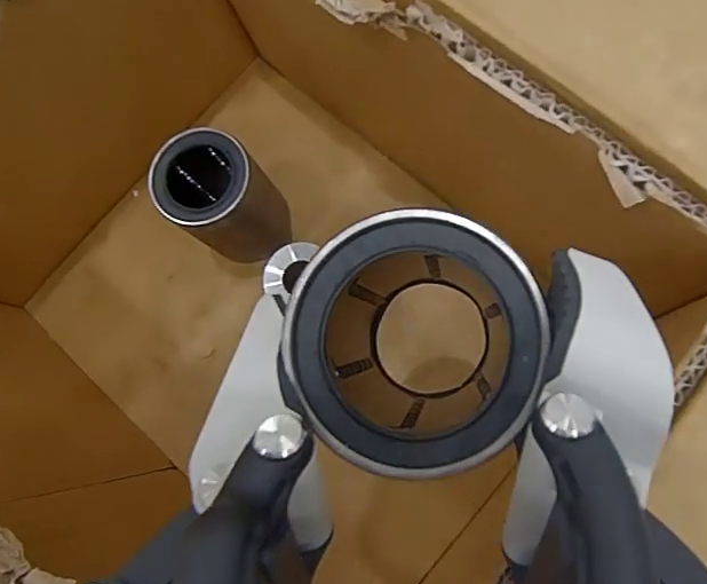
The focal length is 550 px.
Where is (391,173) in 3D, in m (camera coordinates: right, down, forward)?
(0.020, -0.072, 0.331)

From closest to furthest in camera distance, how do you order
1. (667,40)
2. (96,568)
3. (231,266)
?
1. (667,40)
2. (96,568)
3. (231,266)

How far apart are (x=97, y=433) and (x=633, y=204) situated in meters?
0.27

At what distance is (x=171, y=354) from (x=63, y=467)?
0.10m

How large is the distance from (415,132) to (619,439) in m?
0.21

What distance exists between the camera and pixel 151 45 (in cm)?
30.2

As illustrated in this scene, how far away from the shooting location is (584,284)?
9.4 centimetres

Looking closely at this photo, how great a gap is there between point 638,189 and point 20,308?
13.77 inches

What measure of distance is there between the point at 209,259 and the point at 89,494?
0.480ft

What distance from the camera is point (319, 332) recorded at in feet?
0.33

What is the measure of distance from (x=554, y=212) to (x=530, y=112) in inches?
2.46

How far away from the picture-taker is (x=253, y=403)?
0.10 m

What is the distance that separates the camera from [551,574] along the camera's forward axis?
0.07 meters

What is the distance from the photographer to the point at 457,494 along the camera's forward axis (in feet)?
0.93

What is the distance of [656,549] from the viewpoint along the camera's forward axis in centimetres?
7.4

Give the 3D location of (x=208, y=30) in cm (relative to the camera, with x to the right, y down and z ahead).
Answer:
(-8.5, -14.9, 32.3)

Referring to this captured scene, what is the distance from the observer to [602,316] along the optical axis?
8.9 cm

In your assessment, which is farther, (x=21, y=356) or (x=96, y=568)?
(x=21, y=356)

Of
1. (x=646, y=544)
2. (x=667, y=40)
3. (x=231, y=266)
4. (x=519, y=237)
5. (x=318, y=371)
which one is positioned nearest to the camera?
(x=646, y=544)

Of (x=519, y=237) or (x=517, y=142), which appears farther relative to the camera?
(x=519, y=237)

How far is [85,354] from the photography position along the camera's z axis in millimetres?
344

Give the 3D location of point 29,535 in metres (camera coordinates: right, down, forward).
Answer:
(-0.113, 0.084, 0.198)

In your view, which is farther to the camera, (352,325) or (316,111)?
(316,111)
